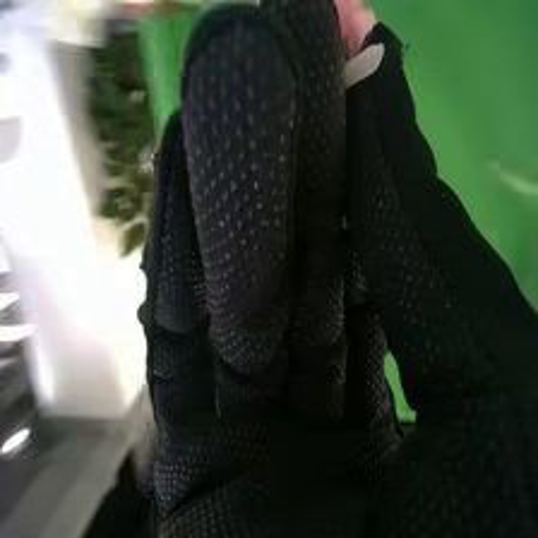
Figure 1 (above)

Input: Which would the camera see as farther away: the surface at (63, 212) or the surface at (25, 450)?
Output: The farther one is the surface at (25, 450).
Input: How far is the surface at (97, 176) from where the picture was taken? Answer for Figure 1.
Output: Roughly 2.58m from the viewpoint.
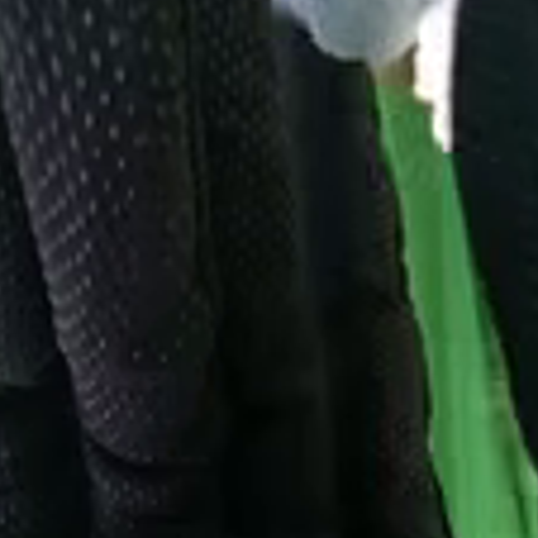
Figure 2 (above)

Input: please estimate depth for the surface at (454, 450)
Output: The depth is 1.27m.
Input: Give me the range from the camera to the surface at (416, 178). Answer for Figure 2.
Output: That's 1.33m.
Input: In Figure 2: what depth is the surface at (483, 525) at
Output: Roughly 1.24m from the viewpoint.
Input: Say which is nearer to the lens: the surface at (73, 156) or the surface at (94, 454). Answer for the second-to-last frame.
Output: The surface at (73, 156) is in front.
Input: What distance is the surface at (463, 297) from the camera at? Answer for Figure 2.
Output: About 1.27m.
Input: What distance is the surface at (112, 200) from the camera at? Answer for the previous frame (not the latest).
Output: Depth: 2.66m.
